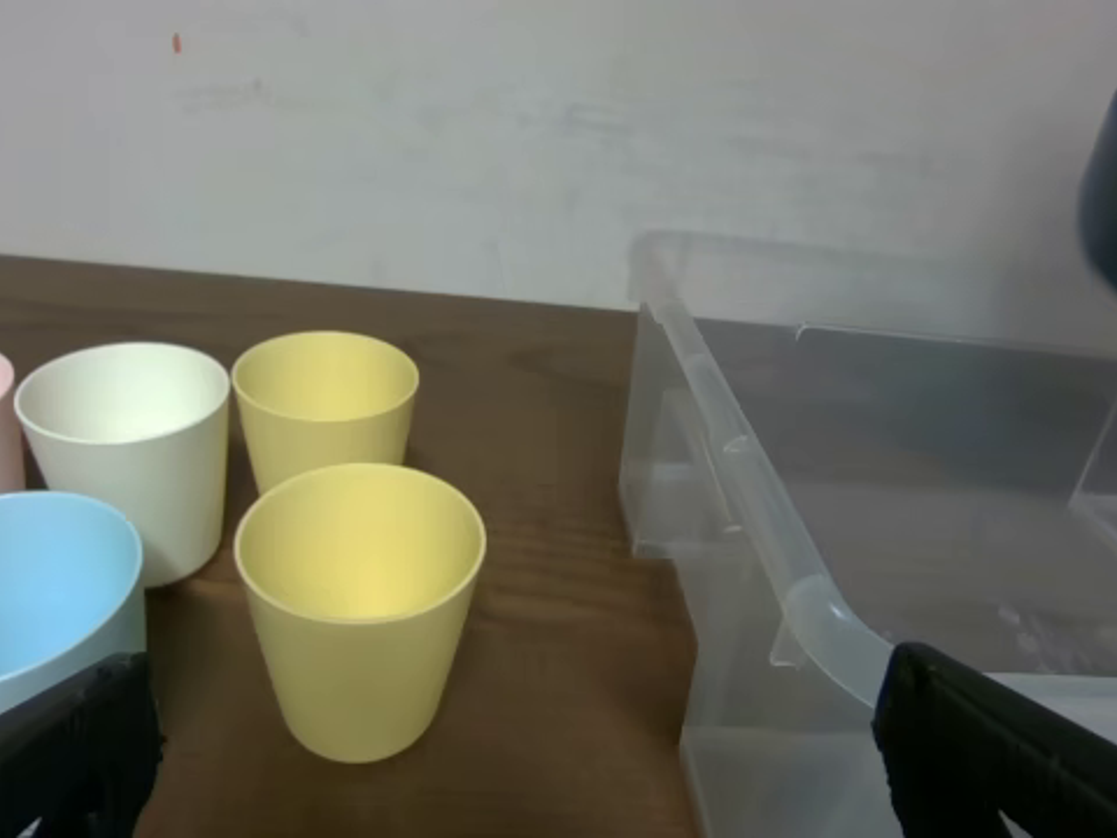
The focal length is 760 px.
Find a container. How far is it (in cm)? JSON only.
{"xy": [913, 478], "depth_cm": 43.7}
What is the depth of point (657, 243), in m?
0.356
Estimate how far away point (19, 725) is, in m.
0.072
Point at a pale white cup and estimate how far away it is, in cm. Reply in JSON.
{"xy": [122, 406], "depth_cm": 32.5}
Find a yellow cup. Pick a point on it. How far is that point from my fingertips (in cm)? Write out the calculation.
Where the fingertips would meet: pixel (495, 688), depth ≈ 9.5 cm
Yellow cup: pixel (361, 538), depth ≈ 27.3 cm
Ahead = object depth − fingertip depth = 27.3 − 9.5 = 17.8 cm
Right of the fingertips ≈ -5.0 cm
Down from the fingertips ≈ 0.9 cm
Total distance = √(ahead² + right² + down²) = √(17.8² + (-5.0)² + 0.9²) = 18.5 cm
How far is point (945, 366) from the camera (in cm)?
41.2
